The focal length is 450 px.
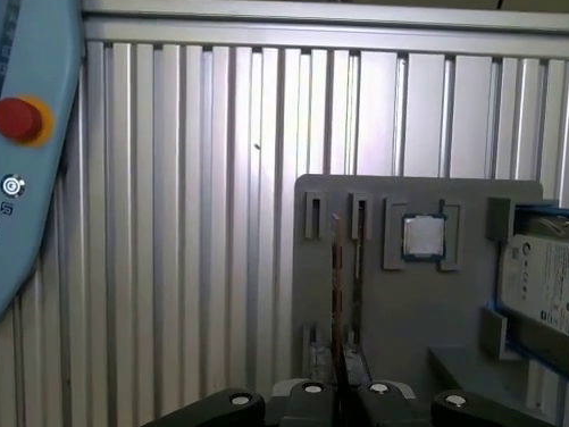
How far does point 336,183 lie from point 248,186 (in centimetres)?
7.3

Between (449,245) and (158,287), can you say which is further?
(158,287)

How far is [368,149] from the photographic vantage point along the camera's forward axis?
37.0 centimetres

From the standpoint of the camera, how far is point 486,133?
14.44 inches

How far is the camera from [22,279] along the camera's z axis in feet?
1.161

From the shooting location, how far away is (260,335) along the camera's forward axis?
380mm

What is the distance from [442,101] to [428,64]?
0.106ft

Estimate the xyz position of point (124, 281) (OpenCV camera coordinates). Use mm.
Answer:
(-134, 57, 380)

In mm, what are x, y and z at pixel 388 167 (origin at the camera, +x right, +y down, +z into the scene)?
(87, -38, 370)

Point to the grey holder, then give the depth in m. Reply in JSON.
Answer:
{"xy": [393, 319], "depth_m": 0.369}

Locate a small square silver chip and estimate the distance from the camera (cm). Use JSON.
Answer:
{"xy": [424, 236], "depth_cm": 35.3}

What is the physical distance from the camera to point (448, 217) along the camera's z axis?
1.162ft

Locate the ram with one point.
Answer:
[336,298]

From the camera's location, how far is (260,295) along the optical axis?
0.379 metres

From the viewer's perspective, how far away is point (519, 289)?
1.069 ft

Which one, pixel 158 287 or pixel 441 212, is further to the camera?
pixel 158 287

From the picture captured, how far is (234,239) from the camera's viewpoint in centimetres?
37.7

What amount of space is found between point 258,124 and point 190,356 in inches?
8.04

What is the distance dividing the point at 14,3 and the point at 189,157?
0.540ft
